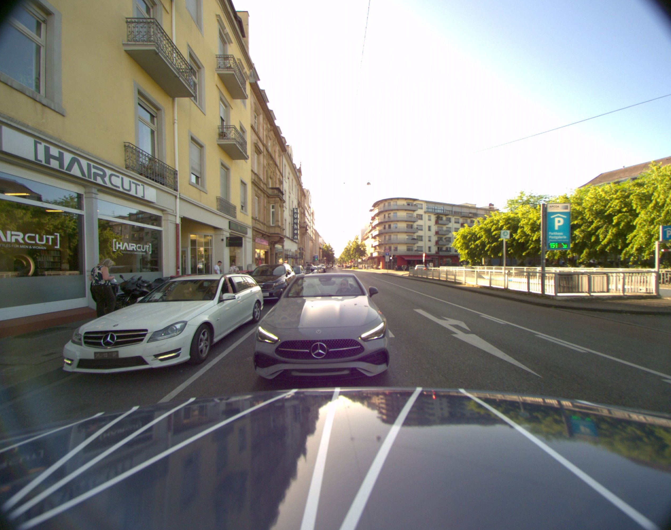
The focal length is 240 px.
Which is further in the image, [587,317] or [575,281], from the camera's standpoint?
[575,281]

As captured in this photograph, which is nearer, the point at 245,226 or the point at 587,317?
the point at 587,317

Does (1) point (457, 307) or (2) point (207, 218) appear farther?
(2) point (207, 218)

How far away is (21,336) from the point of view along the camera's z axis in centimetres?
517

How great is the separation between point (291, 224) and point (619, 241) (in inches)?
1291

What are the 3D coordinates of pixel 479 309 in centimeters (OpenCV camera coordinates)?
(534, 164, 887)

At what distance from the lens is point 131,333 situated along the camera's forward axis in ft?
11.4

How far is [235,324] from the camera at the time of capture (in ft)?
17.6

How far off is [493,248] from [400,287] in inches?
757

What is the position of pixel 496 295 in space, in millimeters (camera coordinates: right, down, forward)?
(8042, 1502, 11959)

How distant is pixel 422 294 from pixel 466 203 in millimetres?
76413

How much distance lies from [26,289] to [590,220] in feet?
95.4

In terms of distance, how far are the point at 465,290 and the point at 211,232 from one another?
15.3 m

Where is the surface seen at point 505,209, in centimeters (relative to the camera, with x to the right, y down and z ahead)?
(3062, -999, 4311)

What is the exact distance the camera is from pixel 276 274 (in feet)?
42.1

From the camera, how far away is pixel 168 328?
12.1 ft

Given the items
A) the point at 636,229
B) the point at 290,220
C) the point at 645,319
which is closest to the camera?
the point at 645,319

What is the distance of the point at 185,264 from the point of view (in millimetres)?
13441

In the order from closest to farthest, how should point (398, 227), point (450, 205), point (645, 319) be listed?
point (645, 319), point (398, 227), point (450, 205)

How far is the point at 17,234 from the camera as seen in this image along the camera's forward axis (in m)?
9.11

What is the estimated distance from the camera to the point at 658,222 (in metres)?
13.4

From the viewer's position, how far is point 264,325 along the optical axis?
3461 millimetres

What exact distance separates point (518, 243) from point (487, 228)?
13.6ft
